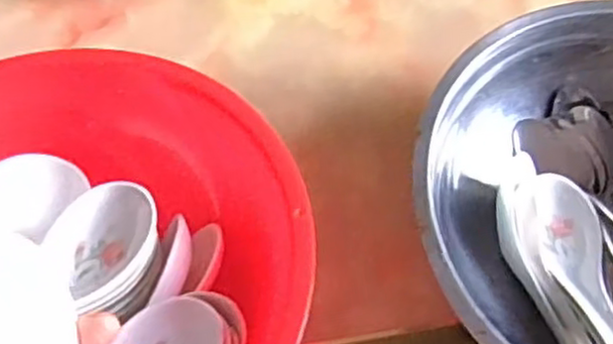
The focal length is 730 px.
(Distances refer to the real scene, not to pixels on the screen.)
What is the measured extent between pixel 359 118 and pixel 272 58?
0.079 m

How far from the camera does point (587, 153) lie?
0.435m

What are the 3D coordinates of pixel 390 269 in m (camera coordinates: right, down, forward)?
(0.050, 0.057, 0.432)

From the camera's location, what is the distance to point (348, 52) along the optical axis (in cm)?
50.8

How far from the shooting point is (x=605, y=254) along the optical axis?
403 mm

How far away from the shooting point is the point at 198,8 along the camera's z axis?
53.6 centimetres

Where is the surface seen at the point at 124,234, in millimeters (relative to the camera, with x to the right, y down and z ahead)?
(-91, 31, 391)

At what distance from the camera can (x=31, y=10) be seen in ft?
1.790

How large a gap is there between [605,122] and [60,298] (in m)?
0.322

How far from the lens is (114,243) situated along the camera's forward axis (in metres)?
0.392

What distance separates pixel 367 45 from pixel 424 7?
0.056 m

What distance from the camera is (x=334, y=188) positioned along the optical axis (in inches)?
17.96

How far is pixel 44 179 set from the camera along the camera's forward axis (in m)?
0.420

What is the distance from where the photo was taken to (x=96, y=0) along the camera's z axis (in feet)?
1.792

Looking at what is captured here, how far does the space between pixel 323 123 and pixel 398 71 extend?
0.212ft

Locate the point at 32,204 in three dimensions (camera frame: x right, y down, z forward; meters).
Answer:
(-0.145, 0.016, 0.415)

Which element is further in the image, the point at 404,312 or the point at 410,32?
the point at 410,32

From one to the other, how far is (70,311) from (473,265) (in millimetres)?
208

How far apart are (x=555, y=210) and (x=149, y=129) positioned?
23.6cm
